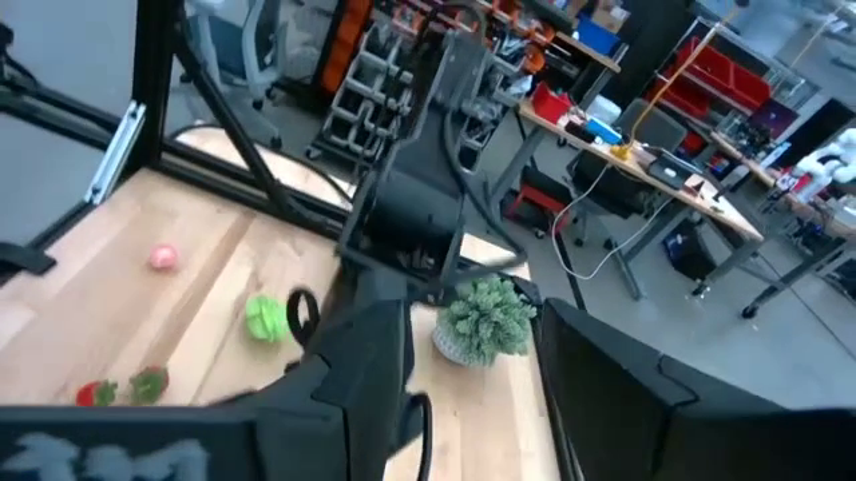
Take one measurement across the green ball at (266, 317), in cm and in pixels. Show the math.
Actual size ≈ 6.1 cm
Opposite edges: (266, 295), (266, 341)
Size in pixels = 341 − 295 = 46 px
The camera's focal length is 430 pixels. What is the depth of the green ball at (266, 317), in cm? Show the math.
Distance from the camera = focal length × actual size / size in pixels = 430 × 6.1 / 46 = 57.0 cm
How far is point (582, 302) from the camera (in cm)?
268.1
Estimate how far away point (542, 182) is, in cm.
289.1
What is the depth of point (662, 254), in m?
3.87
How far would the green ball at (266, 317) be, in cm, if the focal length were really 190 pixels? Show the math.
Distance from the camera = focal length × actual size / size in pixels = 190 × 6.1 / 46 = 25.2 cm
